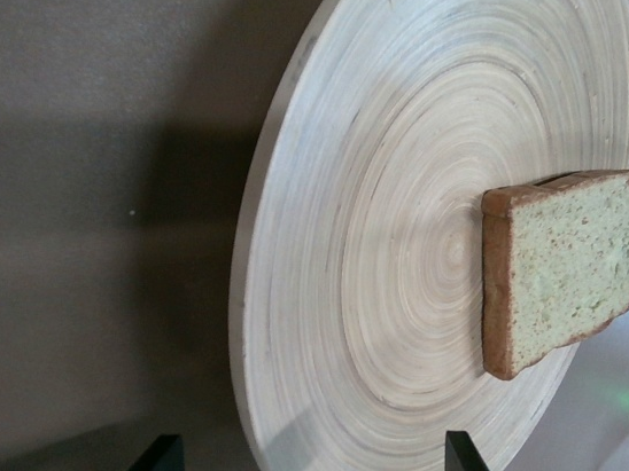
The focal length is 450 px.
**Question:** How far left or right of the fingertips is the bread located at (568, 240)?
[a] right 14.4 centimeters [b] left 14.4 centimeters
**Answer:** a

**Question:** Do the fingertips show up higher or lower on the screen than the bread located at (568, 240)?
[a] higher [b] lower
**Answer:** b

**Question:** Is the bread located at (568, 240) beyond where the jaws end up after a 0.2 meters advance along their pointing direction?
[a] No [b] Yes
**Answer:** a

